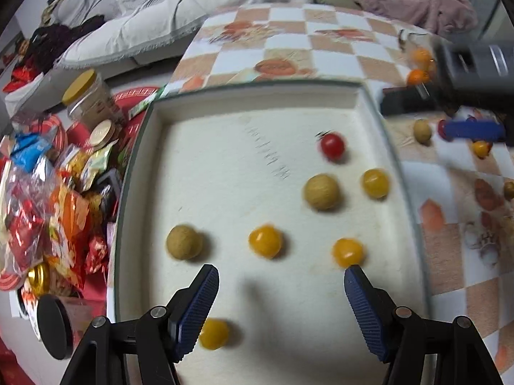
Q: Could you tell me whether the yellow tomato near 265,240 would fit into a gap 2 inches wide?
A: Yes
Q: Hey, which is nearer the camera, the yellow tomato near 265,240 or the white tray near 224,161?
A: yellow tomato
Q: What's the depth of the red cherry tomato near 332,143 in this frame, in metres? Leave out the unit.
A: 0.167
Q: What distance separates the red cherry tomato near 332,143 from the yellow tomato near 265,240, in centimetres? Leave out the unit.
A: 9.2
